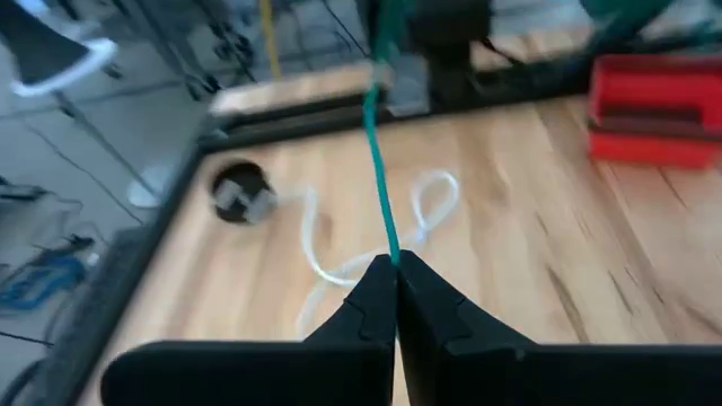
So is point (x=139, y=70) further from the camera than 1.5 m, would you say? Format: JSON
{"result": true}

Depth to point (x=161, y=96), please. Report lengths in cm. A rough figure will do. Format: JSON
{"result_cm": 253}

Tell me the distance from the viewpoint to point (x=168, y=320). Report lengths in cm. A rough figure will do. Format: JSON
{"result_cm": 36}

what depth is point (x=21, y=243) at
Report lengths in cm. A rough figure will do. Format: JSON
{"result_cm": 179}

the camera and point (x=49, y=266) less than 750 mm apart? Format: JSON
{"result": false}

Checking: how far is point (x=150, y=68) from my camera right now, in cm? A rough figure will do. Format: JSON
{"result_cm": 293}

